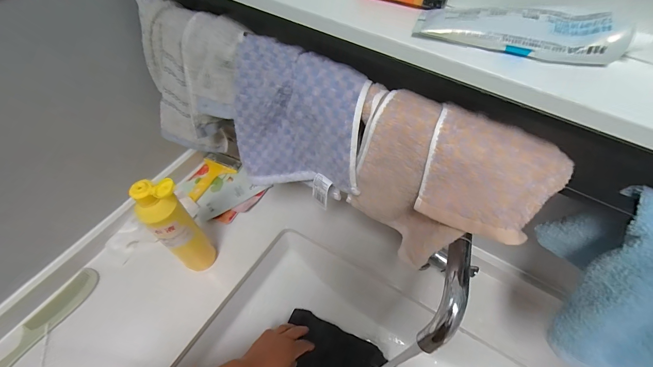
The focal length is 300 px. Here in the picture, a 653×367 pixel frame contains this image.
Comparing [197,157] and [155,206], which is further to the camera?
[197,157]

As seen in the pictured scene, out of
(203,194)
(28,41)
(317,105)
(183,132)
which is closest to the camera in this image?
(317,105)

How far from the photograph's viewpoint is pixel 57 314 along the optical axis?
0.492 meters

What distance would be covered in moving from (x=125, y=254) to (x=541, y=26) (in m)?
0.678

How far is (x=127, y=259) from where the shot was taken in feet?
1.818

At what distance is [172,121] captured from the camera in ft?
1.554

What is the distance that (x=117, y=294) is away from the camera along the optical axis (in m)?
0.536

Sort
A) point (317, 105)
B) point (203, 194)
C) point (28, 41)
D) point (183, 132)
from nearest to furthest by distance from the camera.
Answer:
point (317, 105) → point (28, 41) → point (183, 132) → point (203, 194)

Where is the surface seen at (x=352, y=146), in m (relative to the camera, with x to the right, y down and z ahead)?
(0.028, -0.040, 0.321)

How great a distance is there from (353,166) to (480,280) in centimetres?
35.0

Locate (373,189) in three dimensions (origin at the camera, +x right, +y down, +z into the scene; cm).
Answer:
(5.7, 0.8, 36.1)

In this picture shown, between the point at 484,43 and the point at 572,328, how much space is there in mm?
298

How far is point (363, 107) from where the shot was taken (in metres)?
0.303

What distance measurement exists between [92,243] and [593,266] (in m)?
0.718

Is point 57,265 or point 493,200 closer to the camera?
point 493,200

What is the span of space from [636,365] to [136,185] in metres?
0.555

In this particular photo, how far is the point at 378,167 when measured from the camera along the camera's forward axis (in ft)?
1.092

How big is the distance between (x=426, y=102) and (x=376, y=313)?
484mm

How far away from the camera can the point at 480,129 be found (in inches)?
10.31

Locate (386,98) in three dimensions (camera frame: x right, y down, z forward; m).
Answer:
(0.060, -0.084, 0.296)

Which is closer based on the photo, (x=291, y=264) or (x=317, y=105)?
(x=317, y=105)

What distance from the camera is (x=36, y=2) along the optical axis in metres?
0.339

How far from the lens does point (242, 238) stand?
1.982 ft
